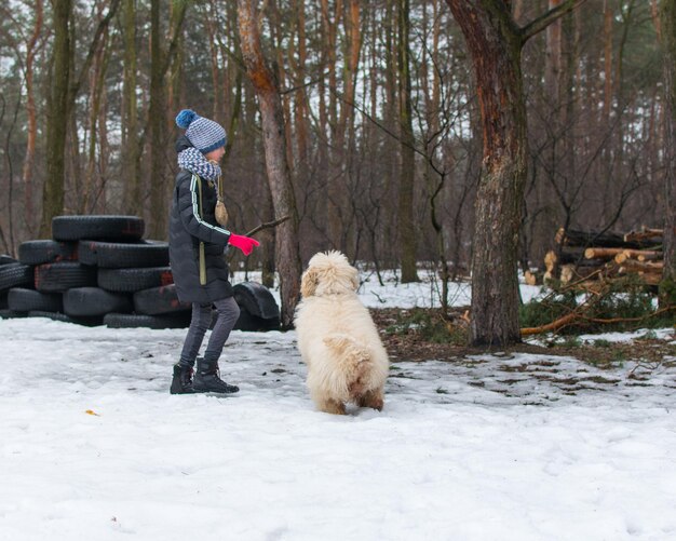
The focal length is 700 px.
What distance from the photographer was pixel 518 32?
23.7 ft

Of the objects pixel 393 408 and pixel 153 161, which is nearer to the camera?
pixel 393 408

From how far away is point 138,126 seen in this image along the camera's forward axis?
30031 mm

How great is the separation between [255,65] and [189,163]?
172 inches

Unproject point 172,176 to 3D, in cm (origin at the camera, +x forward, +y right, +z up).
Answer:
(2100, -496, 281)

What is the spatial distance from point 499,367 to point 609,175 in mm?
11725

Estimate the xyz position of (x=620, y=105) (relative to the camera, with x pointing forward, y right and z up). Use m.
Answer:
(16.11, 6.48, 3.79)

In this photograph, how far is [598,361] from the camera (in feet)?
23.2

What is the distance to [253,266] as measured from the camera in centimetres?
2083

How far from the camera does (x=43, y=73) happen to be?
2797cm

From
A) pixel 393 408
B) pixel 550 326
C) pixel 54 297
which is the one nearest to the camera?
pixel 393 408

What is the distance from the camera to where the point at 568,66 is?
20.5m

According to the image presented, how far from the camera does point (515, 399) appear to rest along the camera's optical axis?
5.56 m

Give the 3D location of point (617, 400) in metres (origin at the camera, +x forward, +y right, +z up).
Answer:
(5.43, 2.16, -1.00)

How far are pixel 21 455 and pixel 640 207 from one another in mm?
20842

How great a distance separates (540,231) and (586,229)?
445 centimetres

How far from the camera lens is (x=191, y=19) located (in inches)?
1115

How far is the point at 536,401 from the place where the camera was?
18.0ft

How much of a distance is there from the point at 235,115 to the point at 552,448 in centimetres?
1413

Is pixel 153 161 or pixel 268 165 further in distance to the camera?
pixel 153 161

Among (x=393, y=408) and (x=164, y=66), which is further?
(x=164, y=66)

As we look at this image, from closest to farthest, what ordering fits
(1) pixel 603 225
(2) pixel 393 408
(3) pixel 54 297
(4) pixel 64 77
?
1. (2) pixel 393 408
2. (3) pixel 54 297
3. (4) pixel 64 77
4. (1) pixel 603 225

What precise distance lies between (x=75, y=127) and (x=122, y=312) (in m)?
16.9
